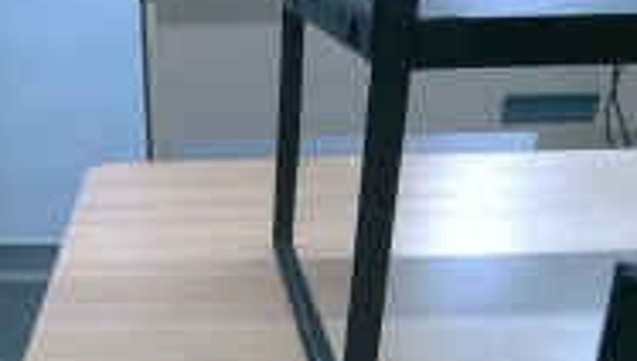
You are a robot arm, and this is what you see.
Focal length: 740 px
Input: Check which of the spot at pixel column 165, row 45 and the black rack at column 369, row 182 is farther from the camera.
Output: The spot at pixel column 165, row 45.
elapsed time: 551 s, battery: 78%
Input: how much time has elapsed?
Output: the elapsed time is 551 s.
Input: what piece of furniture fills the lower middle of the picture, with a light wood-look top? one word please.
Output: table
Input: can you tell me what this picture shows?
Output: a black metal frame stands on a light wood-look table, with pale panels and a dark recessed handle behind it.
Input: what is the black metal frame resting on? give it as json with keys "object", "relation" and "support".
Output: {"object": "black metal frame", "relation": "on", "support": "wooden table"}
